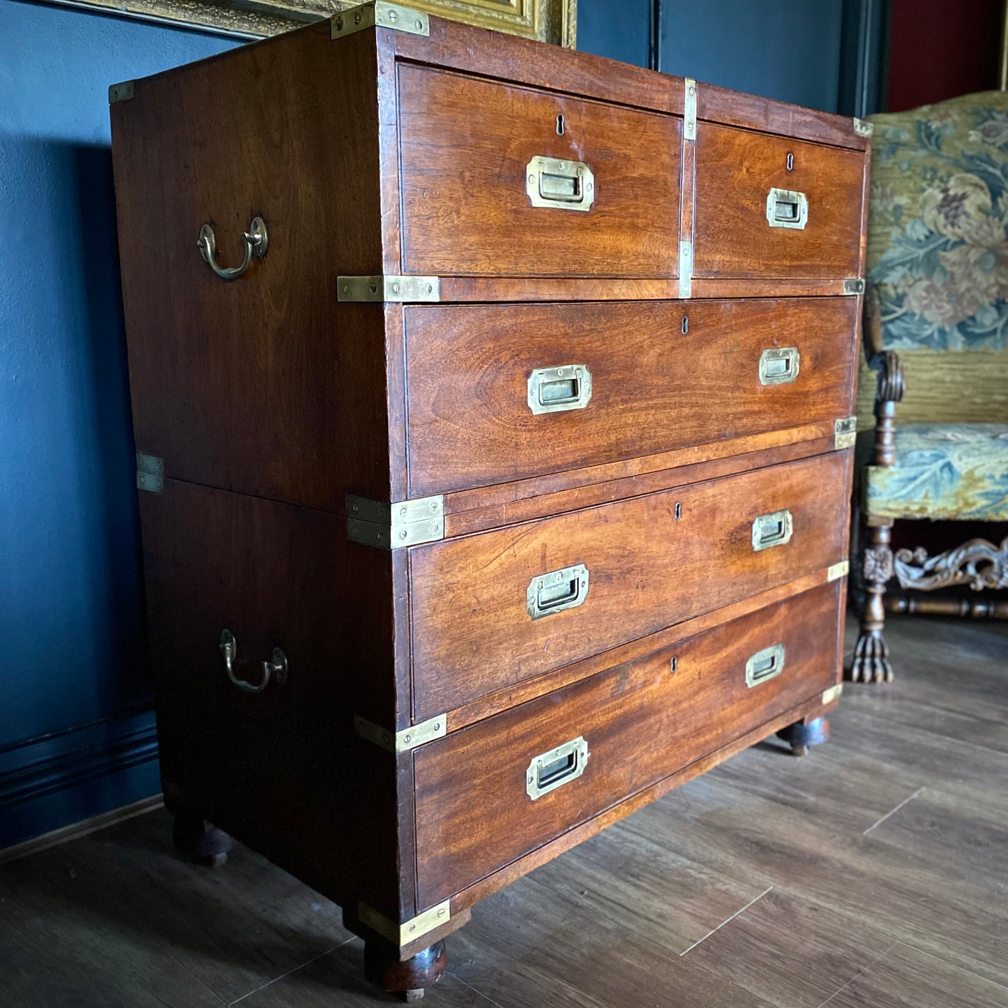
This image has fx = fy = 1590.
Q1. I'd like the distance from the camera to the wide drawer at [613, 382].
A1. ~200.6 cm

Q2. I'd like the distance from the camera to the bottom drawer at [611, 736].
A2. ~211.1 cm

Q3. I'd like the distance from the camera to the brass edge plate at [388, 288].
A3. ~173.6 cm

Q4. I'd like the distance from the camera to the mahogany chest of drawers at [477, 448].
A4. ~185.4 cm

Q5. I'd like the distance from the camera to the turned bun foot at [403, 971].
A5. ~191.1 cm

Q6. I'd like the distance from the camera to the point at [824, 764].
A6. ~253.0 cm

